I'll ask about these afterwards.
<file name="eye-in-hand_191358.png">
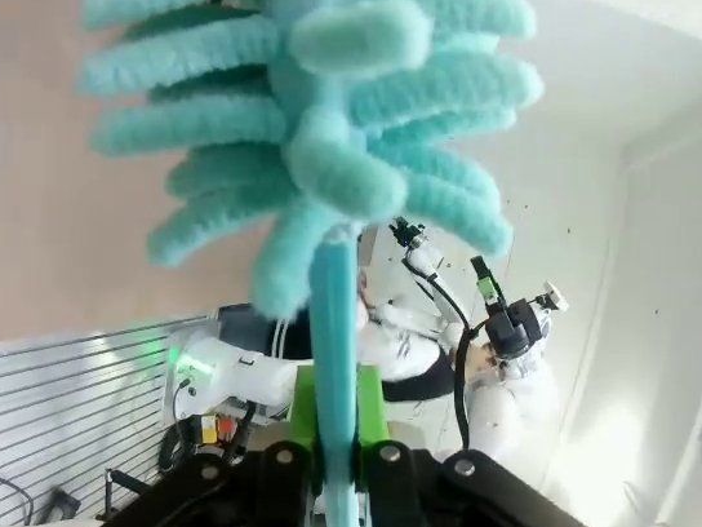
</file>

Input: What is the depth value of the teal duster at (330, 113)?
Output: 0.08 metres
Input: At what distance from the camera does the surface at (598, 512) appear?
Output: 2.26 metres
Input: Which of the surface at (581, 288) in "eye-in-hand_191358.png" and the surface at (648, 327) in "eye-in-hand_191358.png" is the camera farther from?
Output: The surface at (581, 288) in "eye-in-hand_191358.png"
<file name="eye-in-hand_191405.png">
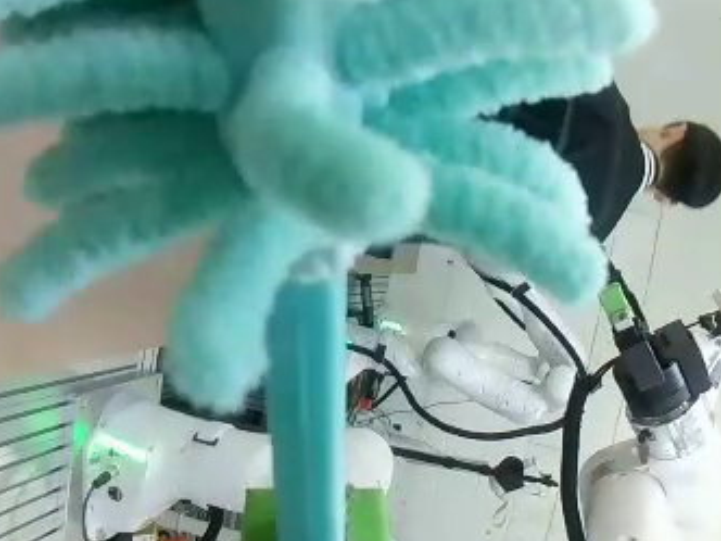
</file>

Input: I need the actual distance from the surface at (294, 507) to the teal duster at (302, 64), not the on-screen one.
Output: 0.06 metres
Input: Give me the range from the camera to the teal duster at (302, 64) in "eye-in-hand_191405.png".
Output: 0.08 metres
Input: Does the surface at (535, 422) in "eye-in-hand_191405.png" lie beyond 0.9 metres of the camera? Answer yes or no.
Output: Yes
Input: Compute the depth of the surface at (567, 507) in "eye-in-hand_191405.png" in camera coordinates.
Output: 0.81 metres
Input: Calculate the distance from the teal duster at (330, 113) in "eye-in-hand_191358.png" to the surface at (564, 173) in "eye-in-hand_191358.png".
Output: 3.71 metres
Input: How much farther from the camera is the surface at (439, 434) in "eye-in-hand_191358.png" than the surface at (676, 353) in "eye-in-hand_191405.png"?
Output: 2.71 metres
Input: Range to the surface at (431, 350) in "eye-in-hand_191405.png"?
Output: 2.15 metres
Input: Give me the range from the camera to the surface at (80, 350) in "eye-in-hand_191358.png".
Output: 0.67 metres
